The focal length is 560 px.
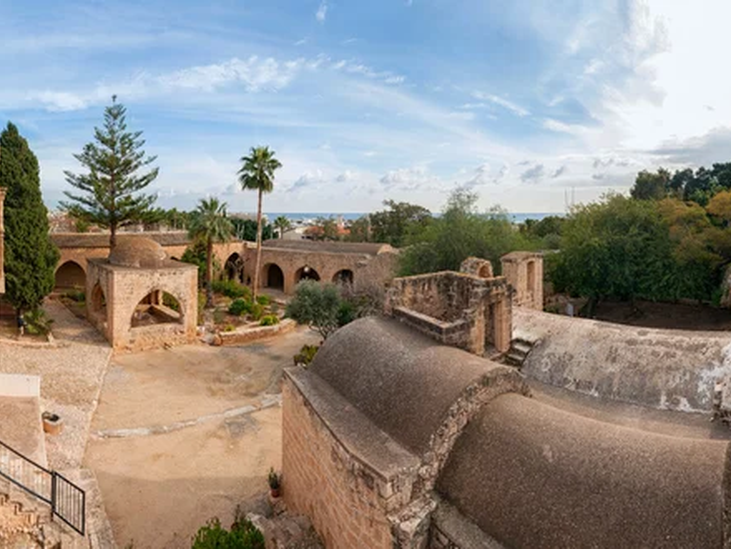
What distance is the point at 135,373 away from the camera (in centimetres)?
1795

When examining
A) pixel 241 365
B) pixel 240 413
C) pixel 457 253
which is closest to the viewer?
pixel 240 413

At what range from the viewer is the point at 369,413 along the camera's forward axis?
773 centimetres

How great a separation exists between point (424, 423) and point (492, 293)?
4665mm

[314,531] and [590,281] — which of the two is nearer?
[314,531]

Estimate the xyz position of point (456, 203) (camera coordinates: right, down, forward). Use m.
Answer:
(4.13, -3.25, 25.95)

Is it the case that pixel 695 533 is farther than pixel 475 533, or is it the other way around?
pixel 475 533

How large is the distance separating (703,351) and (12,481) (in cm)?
1195

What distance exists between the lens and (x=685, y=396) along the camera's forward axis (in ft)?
32.2

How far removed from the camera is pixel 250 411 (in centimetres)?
1496

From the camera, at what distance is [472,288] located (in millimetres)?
10570

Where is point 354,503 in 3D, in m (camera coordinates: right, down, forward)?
(-0.13, 2.66, 6.51)

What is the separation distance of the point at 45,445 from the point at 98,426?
6.71ft

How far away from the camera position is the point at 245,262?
37.1 meters

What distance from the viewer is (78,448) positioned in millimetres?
11758

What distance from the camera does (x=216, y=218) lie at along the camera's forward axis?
1106 inches

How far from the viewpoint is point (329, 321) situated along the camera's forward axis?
2178 cm

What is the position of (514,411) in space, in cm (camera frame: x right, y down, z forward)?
(174, 161, 667)

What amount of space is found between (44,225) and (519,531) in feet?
68.9

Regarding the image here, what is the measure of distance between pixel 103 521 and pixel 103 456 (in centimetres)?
302

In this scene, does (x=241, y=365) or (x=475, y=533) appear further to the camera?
(x=241, y=365)

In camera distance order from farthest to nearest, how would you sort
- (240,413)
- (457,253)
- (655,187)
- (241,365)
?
(655,187) → (457,253) → (241,365) → (240,413)

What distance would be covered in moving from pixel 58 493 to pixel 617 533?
335 inches
